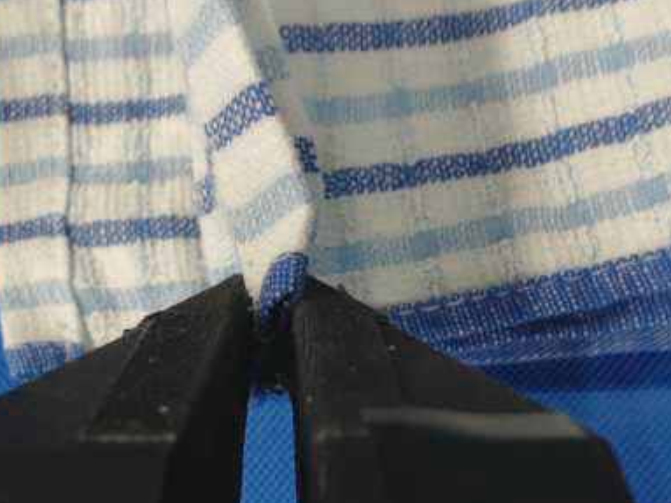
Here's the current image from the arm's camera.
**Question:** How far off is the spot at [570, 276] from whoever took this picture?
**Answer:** 20.7 centimetres

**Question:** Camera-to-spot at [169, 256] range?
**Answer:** 20.9 centimetres

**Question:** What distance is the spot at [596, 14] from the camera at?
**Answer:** 21.4 centimetres

